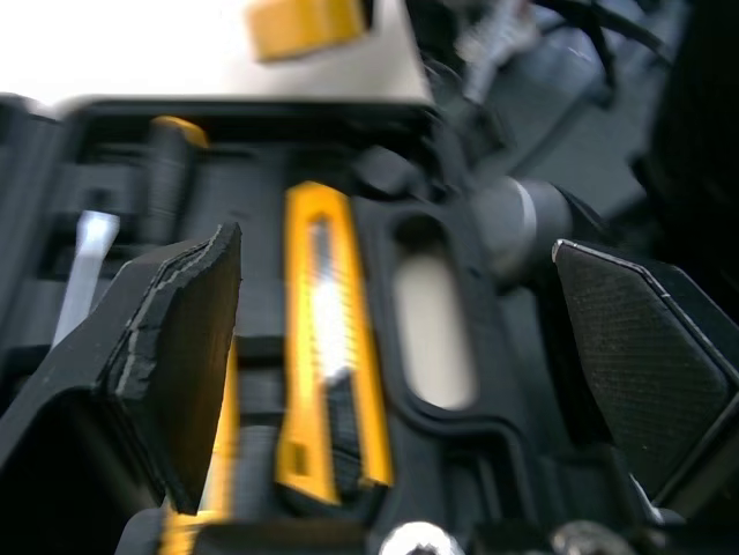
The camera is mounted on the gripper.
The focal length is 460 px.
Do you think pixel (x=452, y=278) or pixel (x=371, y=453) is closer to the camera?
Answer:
pixel (x=371, y=453)
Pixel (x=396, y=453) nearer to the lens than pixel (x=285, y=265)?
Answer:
Yes
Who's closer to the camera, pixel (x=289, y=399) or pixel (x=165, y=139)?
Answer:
pixel (x=289, y=399)
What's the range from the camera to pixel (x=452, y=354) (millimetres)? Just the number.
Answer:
176
